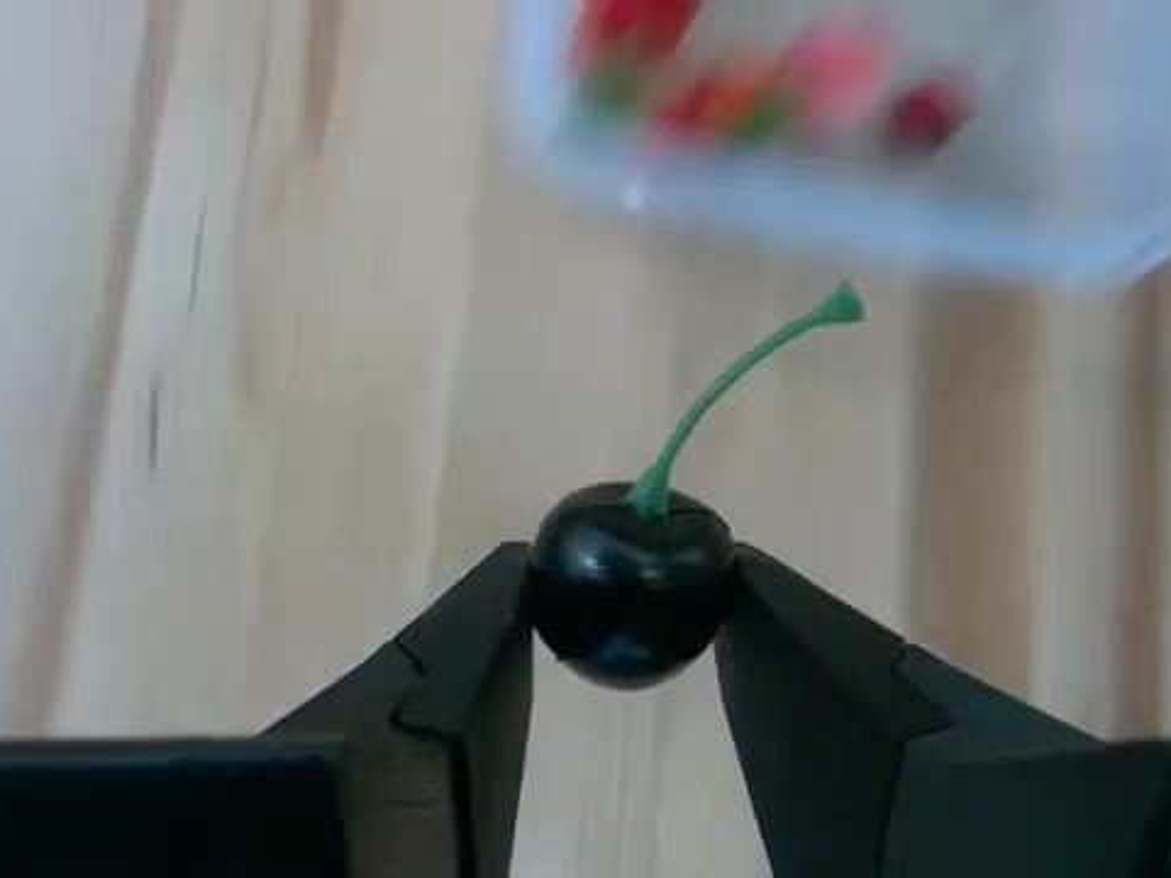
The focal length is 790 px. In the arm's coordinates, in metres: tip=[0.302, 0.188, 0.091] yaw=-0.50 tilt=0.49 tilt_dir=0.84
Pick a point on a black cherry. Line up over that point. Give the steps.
Black cherry: pixel (628, 581)
Going straight down, the gripper lands at: (637, 584)
Error right in the image ≈ -0.005 m
Error up in the image ≈ 0.001 m
Image right, in the arm's axes = (cos(yaw), sin(yaw)) = (cos(-0.50), sin(-0.50)) = (0.878, -0.479)
Image up, in the arm's axes = (-sin(yaw), cos(yaw)) = (0.479, 0.878)
Move = error right × image right + error up × image up = -0.005 × (0.878, -0.479) + 0.001 × (0.479, 0.878) = (-0.004, 0.003) m
Goal = tip + move = (0.302, 0.188) + (-0.004, 0.003) = (0.298, 0.191) m
Length of the move = √((-0.004)² + 0.003²) = 0.005 m
Lined up before the move (within 0.02 m)? 0.005 < 0.02, so yes
